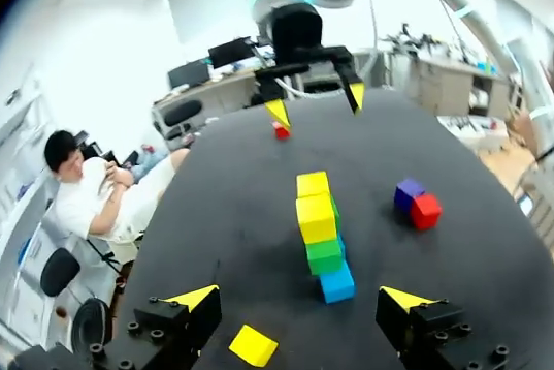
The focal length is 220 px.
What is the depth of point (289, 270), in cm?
25.0
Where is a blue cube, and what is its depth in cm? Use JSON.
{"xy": [336, 283], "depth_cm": 19.6}
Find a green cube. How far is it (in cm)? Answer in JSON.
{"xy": [323, 254], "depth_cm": 18.9}
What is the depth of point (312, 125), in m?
0.507
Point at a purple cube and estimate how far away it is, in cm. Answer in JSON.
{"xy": [408, 189], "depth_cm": 26.2}
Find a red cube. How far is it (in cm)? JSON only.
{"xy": [426, 210], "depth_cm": 23.4}
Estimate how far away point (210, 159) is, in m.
0.487
